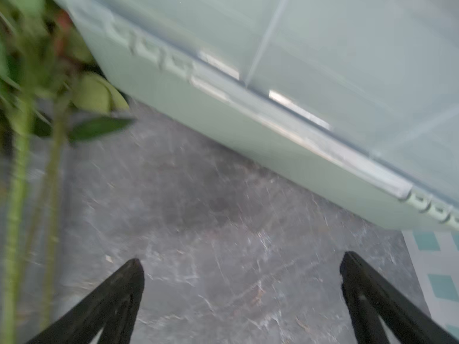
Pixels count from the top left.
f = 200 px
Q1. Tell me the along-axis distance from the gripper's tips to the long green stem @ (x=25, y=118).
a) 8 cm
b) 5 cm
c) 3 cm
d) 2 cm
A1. a

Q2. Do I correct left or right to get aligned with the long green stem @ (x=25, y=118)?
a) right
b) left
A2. b

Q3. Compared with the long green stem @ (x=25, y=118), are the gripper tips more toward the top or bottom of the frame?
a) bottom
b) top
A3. a

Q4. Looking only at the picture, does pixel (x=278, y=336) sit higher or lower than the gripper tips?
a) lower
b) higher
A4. a

